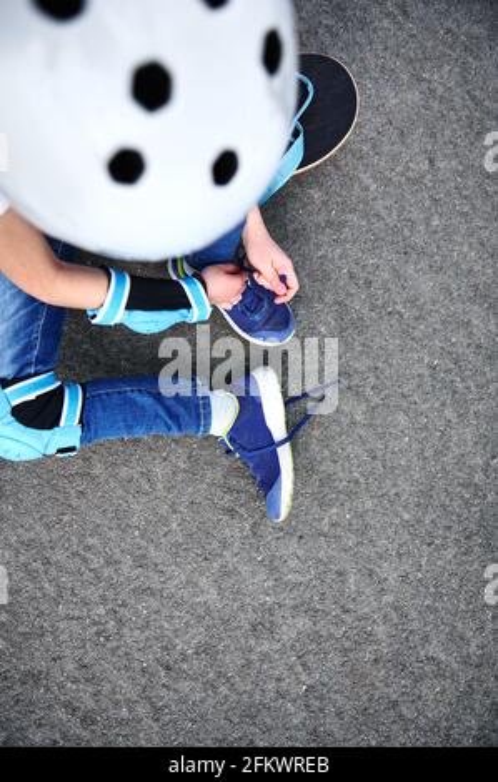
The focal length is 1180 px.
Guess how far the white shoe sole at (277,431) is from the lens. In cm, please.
161.1
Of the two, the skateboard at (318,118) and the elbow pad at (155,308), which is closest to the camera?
elbow pad
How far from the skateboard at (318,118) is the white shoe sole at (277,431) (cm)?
44.5
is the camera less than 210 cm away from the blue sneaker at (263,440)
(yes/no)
yes
